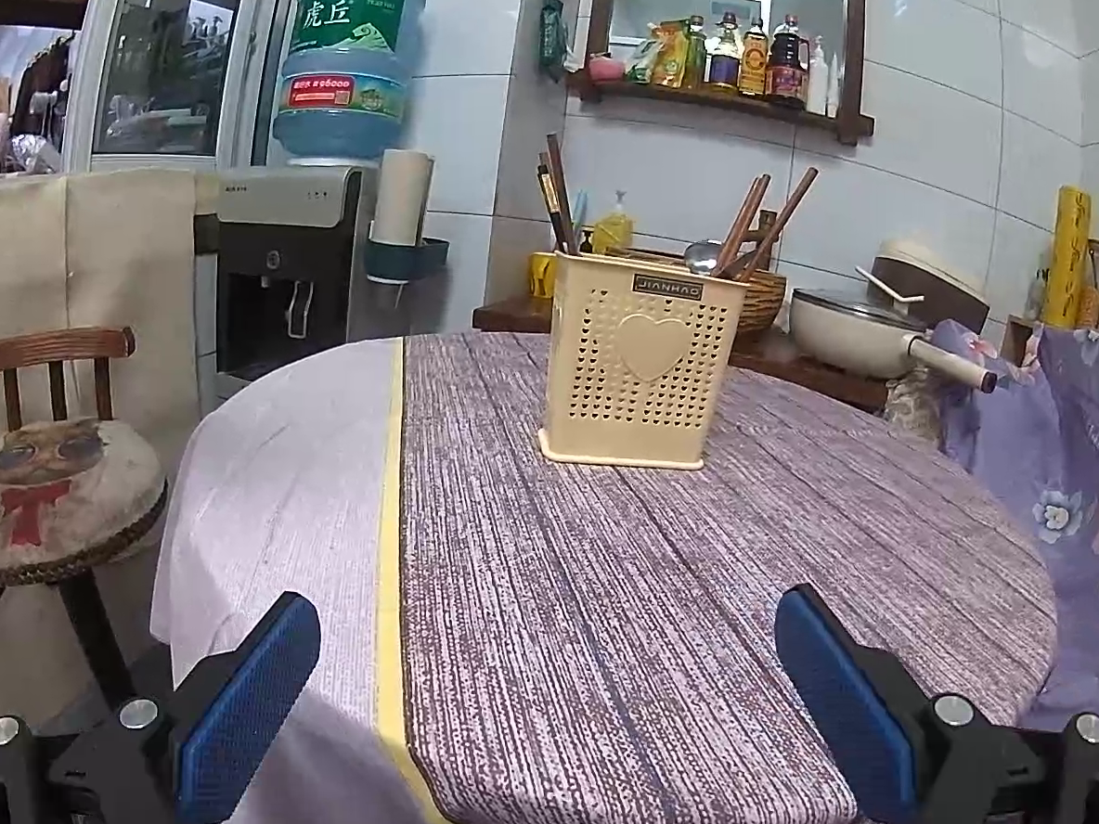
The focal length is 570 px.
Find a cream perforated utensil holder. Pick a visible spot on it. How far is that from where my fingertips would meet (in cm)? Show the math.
Where the fingertips would meet: pixel (546, 578), depth ≈ 13.1 cm
Cream perforated utensil holder: pixel (634, 381), depth ≈ 41.9 cm
Ahead = object depth − fingertip depth = 41.9 − 13.1 = 28.8 cm
Right of the fingertips ≈ 6.5 cm
Down from the fingertips ≈ -7.1 cm
Distance = √(ahead² + right² + down²) = √(28.8² + 6.5² + (-7.1)²) = 30.4 cm
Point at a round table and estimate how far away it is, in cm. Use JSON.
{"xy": [639, 596], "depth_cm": 28.5}
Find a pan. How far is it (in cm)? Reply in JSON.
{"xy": [861, 341], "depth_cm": 88.0}
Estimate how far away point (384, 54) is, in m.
0.843
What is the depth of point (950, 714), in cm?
6.1
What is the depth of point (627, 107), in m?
1.277
